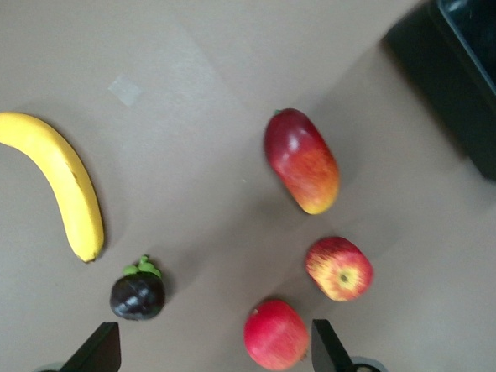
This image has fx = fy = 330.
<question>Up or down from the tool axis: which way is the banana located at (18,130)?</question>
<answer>up</answer>
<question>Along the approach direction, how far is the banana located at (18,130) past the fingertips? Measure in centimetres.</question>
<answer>approximately 17.4 cm</answer>
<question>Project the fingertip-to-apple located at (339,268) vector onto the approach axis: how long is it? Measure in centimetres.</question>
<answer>approximately 18.9 cm</answer>
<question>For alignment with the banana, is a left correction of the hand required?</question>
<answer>yes</answer>
